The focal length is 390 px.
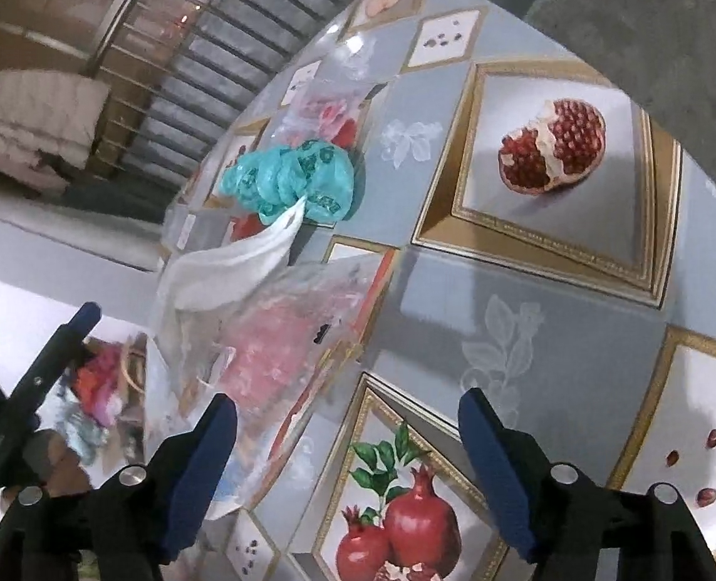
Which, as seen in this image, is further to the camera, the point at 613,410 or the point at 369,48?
the point at 369,48

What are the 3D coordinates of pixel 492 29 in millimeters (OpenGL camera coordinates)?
(101, 194, -226)

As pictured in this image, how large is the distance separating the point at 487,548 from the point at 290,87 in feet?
1.67

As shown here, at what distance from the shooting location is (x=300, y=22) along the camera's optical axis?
6.042 ft

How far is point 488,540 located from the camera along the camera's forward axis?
138 millimetres

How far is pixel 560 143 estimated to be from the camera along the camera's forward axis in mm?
171

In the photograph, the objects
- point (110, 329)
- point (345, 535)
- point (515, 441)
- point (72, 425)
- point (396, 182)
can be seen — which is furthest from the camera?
point (110, 329)

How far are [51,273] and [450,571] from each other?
1.52 m

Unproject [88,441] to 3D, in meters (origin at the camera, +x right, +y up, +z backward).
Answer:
(-1.004, -0.557, -1.098)

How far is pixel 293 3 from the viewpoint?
5.693 ft

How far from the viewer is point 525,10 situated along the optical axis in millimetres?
793

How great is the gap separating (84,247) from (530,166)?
5.291 feet

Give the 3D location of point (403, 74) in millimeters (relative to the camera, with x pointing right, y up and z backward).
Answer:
(39, 179, -282)

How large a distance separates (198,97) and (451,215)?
237.7 cm

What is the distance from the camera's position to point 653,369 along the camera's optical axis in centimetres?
11.5

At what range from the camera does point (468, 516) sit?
15.0 centimetres

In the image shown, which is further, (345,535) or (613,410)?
(345,535)

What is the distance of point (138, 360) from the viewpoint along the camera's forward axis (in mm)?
1223

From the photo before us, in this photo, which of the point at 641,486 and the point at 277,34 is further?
the point at 277,34

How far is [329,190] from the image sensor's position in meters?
0.27

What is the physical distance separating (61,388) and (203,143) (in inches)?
70.13

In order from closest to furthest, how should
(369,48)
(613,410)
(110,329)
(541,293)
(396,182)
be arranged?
(613,410) → (541,293) → (396,182) → (369,48) → (110,329)

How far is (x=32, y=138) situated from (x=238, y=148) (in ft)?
5.47
